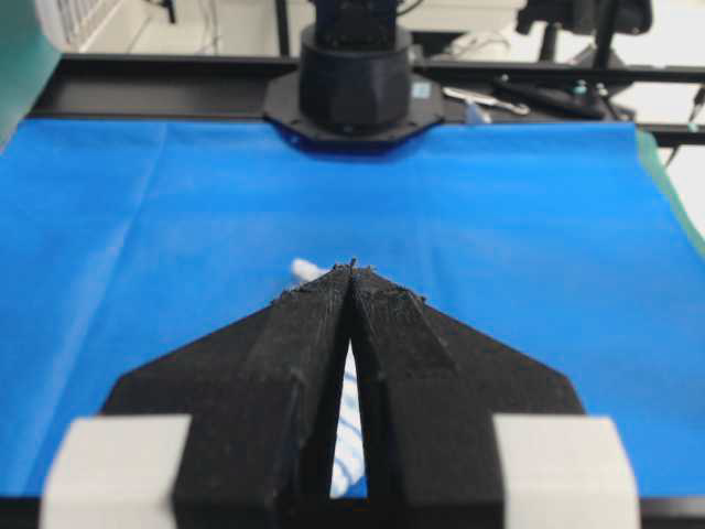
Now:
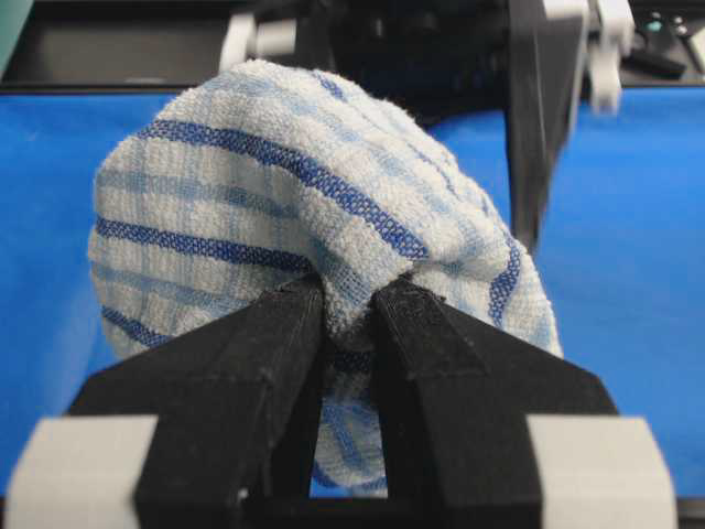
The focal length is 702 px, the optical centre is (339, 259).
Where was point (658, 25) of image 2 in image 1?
[583, 89]
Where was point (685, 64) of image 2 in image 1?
[605, 112]
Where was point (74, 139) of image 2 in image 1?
[94, 151]
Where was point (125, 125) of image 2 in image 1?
[139, 143]
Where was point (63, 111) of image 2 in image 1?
[85, 131]
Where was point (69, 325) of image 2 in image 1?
[89, 270]
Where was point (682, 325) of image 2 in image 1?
[598, 277]
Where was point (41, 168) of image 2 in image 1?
[65, 169]
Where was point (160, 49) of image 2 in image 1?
[168, 95]
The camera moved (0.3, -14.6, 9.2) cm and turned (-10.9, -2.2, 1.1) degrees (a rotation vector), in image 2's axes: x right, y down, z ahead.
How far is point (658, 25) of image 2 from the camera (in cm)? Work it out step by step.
Same point in image 1: (583, 89)
Lens distortion: small
Corrected for the turn = (583, 89) rotated by (10.9, 2.2, -1.1) degrees = (627, -70)
Parallax in y = -70 - 25 = -95 px
Pixels from centre = -70 - 259 = -329 px
Depth = (focal length * move down - pixels from centre * move ahead) / parallax = (702 * (-14.6) - (-329) * 9.2) / (-95) = (-10249.2 - (-3026.8)) / (-95) = -7222.4 / (-95) = 76.0 cm
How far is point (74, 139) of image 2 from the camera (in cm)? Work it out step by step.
Same point in image 1: (94, 151)
Lens distortion: small
Corrected for the turn = (94, 151) rotated by (10.9, 2.2, -1.1) degrees = (110, 16)
Parallax in y = 16 - 139 = -123 px
Pixels from centre = 16 - 259 = -243 px
Depth = (focal length * move down - pixels from centre * move ahead) / parallax = (702 * (-14.6) - (-243) * 9.2) / (-123) = (-10249.2 - (-2235.6)) / (-123) = -8013.6 / (-123) = 65.2 cm
